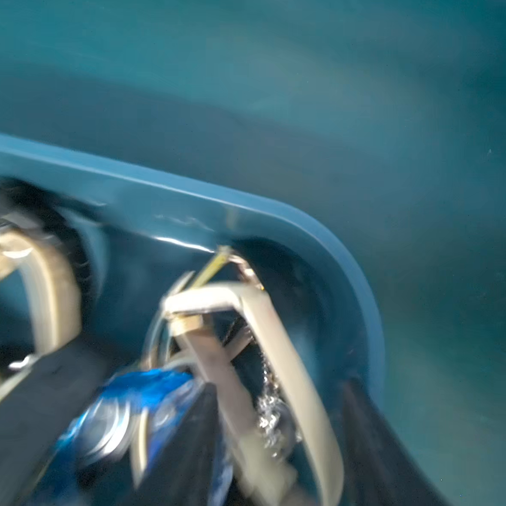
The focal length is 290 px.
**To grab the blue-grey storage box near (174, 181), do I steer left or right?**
left

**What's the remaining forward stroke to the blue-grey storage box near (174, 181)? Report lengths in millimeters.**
37 mm

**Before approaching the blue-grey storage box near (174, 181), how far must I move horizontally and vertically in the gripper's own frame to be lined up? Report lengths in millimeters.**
36 mm to the left and 60 mm up

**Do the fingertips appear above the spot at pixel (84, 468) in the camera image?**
yes

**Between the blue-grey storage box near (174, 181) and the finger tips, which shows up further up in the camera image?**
the blue-grey storage box near (174, 181)

